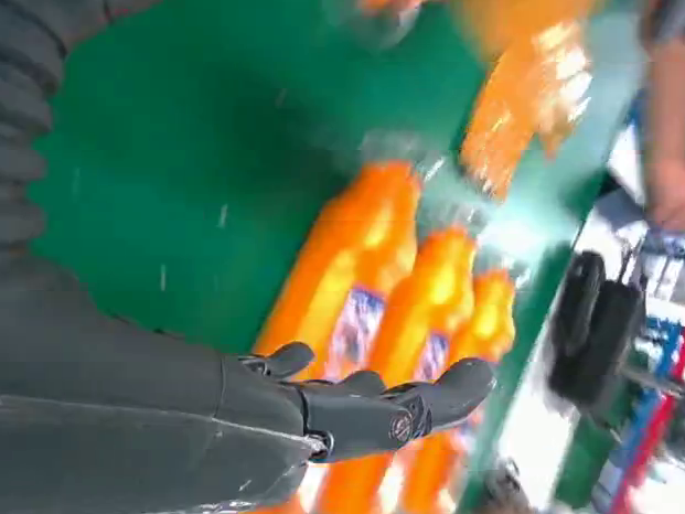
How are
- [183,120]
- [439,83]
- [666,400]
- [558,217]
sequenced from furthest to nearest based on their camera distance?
[666,400] → [558,217] → [439,83] → [183,120]

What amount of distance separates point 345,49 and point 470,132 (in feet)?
0.61

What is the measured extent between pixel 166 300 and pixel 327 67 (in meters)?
0.19

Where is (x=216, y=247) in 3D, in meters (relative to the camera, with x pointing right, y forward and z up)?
(-0.078, 0.305, 0.006)

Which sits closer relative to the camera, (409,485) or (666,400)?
(409,485)

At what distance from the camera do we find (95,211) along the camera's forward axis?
248 mm

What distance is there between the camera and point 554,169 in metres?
0.67

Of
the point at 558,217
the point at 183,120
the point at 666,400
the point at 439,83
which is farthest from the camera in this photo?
the point at 666,400

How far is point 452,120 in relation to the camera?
1.498 feet

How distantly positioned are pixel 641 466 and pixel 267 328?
8.586 ft

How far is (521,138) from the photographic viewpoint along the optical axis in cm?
54.9

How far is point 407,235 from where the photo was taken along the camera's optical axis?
0.34m

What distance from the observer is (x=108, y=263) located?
26.0 centimetres

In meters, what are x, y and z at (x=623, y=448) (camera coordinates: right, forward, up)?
(1.411, 2.289, -0.961)

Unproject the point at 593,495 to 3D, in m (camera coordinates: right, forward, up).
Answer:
(1.224, 2.226, -1.163)

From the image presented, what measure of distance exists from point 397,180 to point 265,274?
115 mm

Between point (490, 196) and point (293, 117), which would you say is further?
point (490, 196)

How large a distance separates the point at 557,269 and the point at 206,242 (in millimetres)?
670

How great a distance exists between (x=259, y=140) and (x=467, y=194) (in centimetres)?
27.7

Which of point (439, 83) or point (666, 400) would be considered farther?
point (666, 400)

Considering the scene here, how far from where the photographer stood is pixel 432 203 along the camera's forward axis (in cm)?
46.7

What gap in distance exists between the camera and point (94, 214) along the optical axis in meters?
0.25

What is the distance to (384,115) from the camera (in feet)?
1.26
